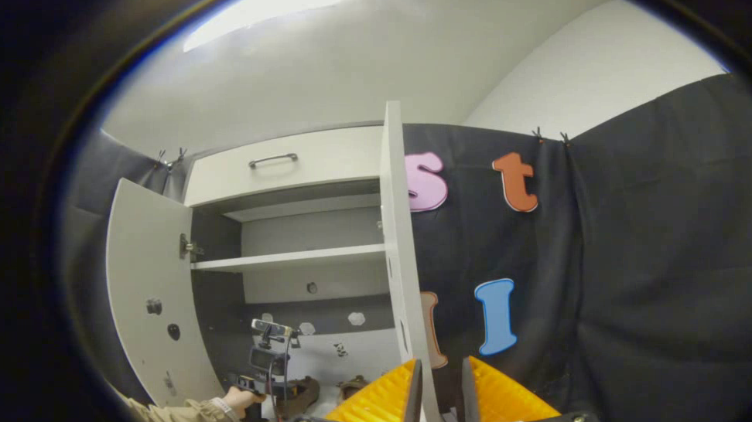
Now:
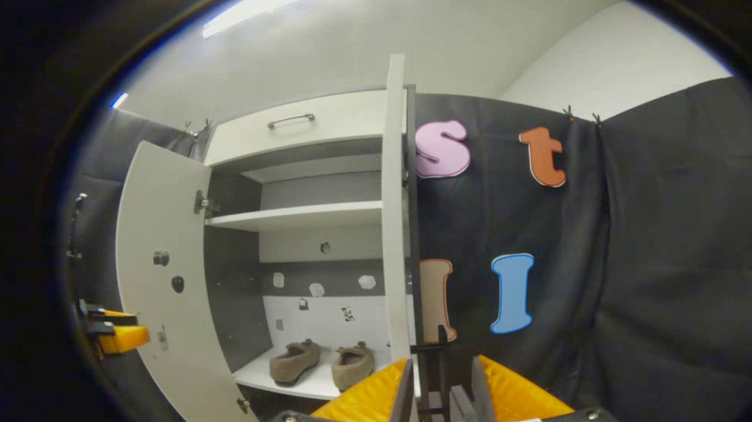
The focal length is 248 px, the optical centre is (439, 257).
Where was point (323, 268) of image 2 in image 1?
[311, 307]
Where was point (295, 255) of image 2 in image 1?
[281, 295]
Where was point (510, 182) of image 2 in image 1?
[485, 211]
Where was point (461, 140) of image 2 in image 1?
[437, 172]
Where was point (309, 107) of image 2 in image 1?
[291, 144]
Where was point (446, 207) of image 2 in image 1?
[427, 240]
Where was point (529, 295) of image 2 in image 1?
[512, 317]
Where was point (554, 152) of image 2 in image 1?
[526, 177]
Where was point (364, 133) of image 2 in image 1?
[350, 175]
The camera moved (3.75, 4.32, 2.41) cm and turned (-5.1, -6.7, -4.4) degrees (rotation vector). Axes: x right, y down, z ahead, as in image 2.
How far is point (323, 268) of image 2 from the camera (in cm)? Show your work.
In image 1: (311, 307)
Lens distortion: too large to triangulate
Depth: about 68.8 cm
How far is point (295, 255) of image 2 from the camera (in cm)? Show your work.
In image 1: (281, 295)
Lens distortion: too large to triangulate
Depth: about 67.4 cm
